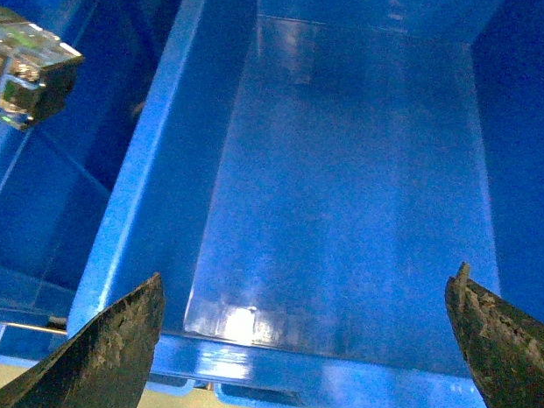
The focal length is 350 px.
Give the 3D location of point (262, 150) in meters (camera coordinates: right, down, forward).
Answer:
(-0.011, -0.063, 0.413)

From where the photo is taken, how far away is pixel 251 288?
341 mm

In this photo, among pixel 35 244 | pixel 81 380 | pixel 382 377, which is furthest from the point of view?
pixel 35 244

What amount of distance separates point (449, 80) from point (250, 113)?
0.899 feet

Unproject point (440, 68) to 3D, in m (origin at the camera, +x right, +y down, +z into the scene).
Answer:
(0.231, -0.186, 0.478)

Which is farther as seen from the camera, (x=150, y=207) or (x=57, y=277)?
(x=57, y=277)

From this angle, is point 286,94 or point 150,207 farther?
point 286,94

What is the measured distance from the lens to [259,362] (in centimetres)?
16.8

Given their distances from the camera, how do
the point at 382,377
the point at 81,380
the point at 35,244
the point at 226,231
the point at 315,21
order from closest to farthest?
the point at 81,380
the point at 382,377
the point at 35,244
the point at 226,231
the point at 315,21

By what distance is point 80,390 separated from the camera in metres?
0.065

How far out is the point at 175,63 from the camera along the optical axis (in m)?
0.243

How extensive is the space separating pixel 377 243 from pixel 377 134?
14.4 cm

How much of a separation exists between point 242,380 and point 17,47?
15.7 centimetres

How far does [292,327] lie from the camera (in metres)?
0.323

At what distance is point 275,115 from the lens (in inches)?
17.23

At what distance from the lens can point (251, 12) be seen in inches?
18.55

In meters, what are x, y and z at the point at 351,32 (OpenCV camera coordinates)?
(0.115, -0.247, 0.505)

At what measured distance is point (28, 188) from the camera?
0.252m

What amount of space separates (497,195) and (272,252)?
0.839 feet

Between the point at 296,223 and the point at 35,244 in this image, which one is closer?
the point at 35,244

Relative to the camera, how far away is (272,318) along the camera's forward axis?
328mm

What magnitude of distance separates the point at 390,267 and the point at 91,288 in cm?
27.4

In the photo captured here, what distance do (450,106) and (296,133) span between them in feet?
0.681
